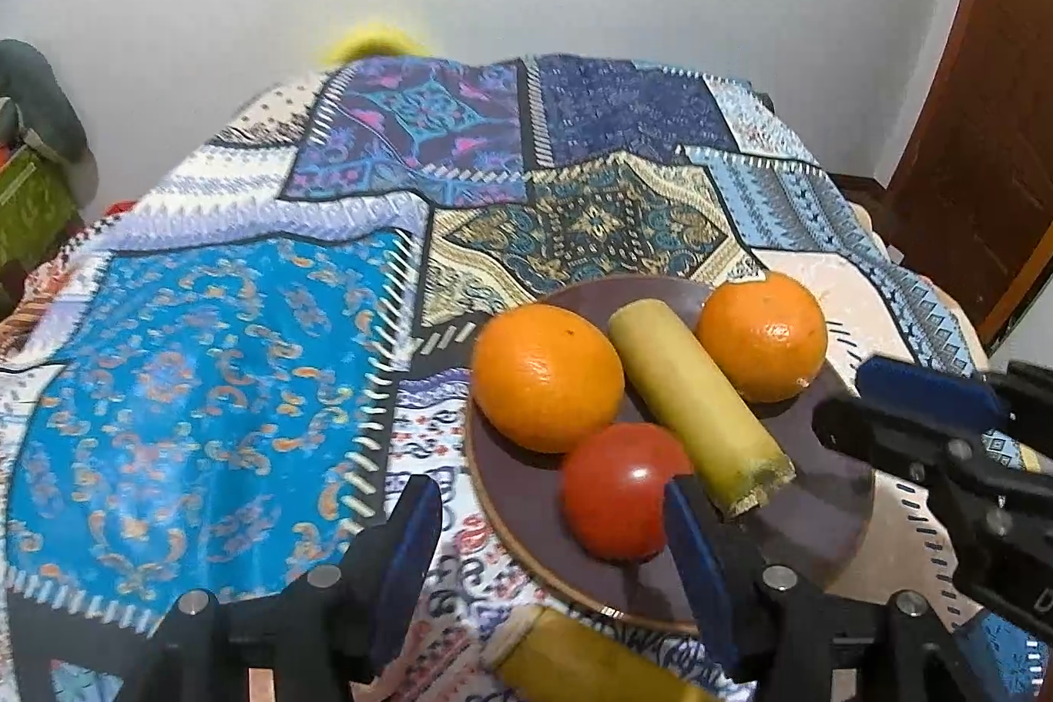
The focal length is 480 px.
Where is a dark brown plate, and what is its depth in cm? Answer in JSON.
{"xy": [812, 525], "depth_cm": 17.9}
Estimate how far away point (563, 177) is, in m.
0.36
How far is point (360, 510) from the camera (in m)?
0.17
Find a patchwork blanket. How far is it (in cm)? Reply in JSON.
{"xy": [243, 365], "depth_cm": 20.2}
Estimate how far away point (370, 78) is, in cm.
38.8
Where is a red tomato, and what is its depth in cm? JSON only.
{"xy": [615, 477], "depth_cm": 14.8}
